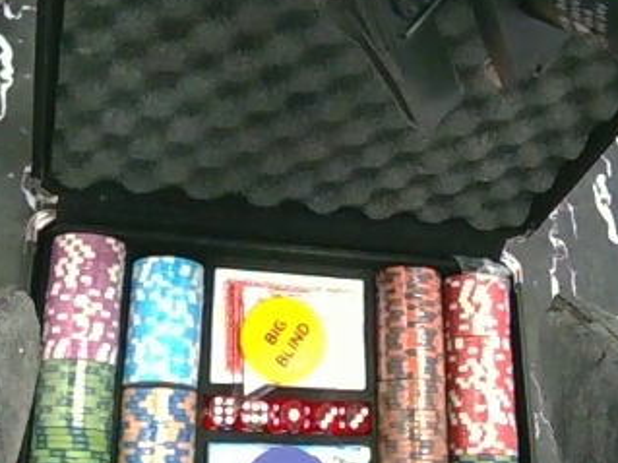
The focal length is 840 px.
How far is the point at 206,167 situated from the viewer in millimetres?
456

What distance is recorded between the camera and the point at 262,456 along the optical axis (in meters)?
0.444

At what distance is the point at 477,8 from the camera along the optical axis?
0.252m

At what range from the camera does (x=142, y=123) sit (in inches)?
16.65

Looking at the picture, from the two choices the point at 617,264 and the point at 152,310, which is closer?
the point at 152,310

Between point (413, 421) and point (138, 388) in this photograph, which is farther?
point (413, 421)

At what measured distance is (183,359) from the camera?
44.1 centimetres

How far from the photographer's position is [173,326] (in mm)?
444

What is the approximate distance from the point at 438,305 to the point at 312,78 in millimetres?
169

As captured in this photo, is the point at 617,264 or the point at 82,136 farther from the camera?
the point at 617,264

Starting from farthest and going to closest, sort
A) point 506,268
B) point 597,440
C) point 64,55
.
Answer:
point 506,268, point 64,55, point 597,440

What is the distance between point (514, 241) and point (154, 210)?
22.3cm

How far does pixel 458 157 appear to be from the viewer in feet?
1.526

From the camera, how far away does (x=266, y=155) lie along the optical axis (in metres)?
0.451

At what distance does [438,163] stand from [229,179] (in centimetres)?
11.7

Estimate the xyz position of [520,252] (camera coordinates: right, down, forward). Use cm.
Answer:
(14.4, 1.4, 57.4)

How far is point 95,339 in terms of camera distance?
429mm

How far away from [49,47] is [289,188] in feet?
0.525

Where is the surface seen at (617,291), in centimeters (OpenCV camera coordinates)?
(21.5, 4.2, 58.7)

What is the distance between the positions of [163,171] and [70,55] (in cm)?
9.4

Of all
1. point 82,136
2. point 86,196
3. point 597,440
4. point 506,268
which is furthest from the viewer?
point 506,268

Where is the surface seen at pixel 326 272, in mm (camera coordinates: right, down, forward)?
(10, 24, 500)

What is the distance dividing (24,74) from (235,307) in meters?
0.196
